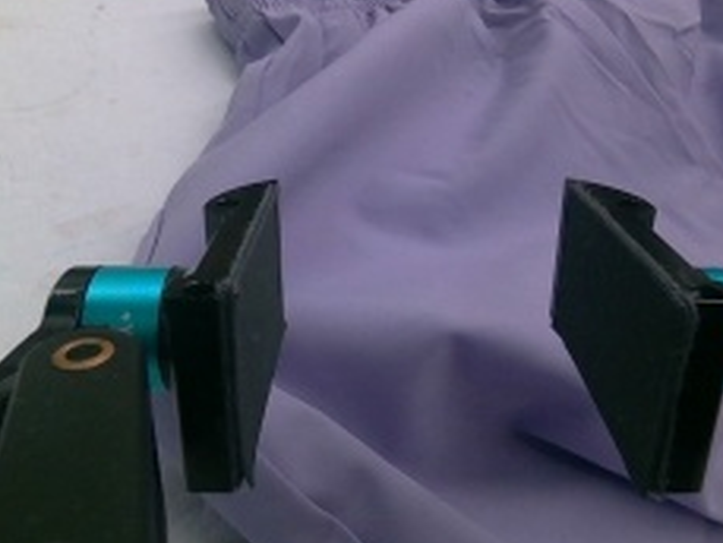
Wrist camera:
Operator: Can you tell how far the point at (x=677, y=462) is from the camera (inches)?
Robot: 3.1 inches
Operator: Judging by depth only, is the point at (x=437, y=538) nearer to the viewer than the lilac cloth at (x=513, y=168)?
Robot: yes
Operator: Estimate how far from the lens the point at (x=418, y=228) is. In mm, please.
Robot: 184 millimetres
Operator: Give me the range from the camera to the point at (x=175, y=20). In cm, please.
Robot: 25.3 centimetres
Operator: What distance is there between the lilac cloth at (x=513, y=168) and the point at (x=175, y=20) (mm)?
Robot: 142 millimetres
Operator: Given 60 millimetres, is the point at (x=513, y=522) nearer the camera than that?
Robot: no
